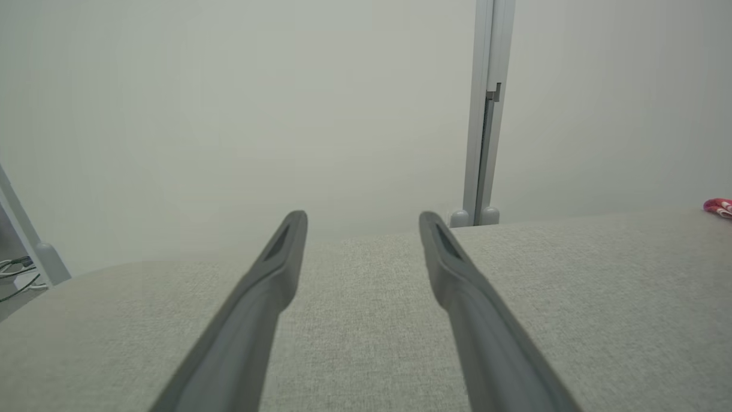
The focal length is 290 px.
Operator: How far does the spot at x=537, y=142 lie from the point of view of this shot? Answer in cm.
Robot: About 59.2 centimetres
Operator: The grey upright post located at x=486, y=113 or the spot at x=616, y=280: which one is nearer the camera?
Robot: The spot at x=616, y=280
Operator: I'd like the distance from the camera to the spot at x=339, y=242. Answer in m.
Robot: About 0.357 metres
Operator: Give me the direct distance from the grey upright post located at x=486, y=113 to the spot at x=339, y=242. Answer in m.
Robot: About 0.417 metres
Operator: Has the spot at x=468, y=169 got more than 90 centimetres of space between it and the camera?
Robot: No
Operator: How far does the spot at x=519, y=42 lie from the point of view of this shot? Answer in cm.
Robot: About 50.9 centimetres
